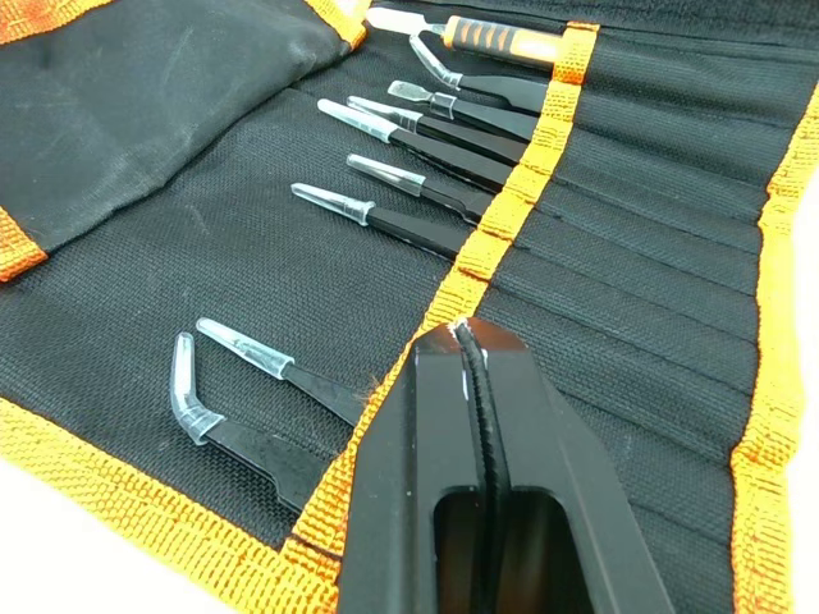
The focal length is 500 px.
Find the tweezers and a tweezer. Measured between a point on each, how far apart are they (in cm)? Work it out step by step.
Tweezers: at (470, 166), depth ≈ 13.6 cm
Tweezer: at (504, 150), depth ≈ 14.2 cm
Offset across the image ≈ 1.3 cm
Depth offset = 14.2 − 13.6 = 0.6 cm
Distance = √(offset across the image² + depth offset²) = √(1.3² + 0.6²) = 1.4 cm
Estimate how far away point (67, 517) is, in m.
0.09
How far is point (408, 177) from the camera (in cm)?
13.2
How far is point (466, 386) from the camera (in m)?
0.07
